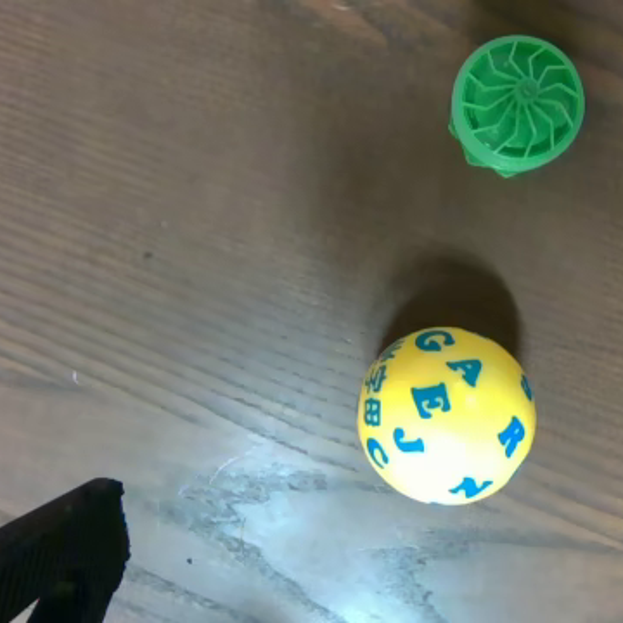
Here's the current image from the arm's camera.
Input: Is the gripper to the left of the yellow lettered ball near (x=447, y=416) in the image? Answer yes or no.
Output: Yes.
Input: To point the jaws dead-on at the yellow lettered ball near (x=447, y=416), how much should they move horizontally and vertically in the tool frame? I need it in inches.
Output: right 0.8, then down 1.5
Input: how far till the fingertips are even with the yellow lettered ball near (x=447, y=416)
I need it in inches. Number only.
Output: 3.1
